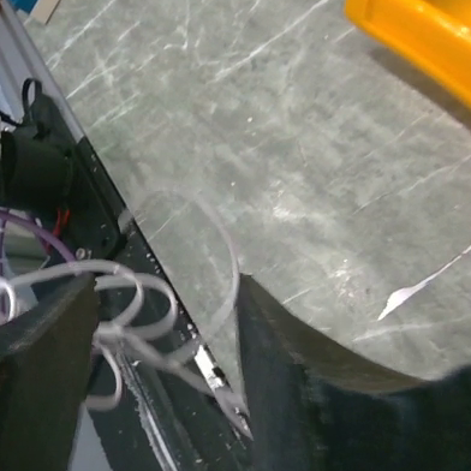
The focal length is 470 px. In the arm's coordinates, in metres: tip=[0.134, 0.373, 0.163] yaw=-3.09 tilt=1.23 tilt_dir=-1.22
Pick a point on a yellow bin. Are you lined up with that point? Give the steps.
Yellow bin: pixel (465, 7)
Where the gripper would land if lowered vertically: (347, 310)
Offset right in the picture ≈ 0.078 m
Offset up in the picture ≈ 0.150 m
Picture right, in the arm's axes = (cos(yaw), sin(yaw)) = (cos(-3.09), sin(-3.09)) = (-0.999, -0.052)
Picture up, in the arm's axes = (-sin(yaw), cos(yaw)) = (0.052, -0.999)
Move = offset right · picture right + offset up · picture up = 0.078 · (-0.999, -0.052) + 0.150 · (0.052, -0.999) = (-0.070, -0.154) m
Target = tip + move = (0.134, 0.373) + (-0.070, -0.154) = (0.064, 0.219) m
Distance to move = √((-0.070)² + (-0.154)²) = 0.169 m
Lined up (within 0.02 m)? 0.169 ≥ 0.02, so no
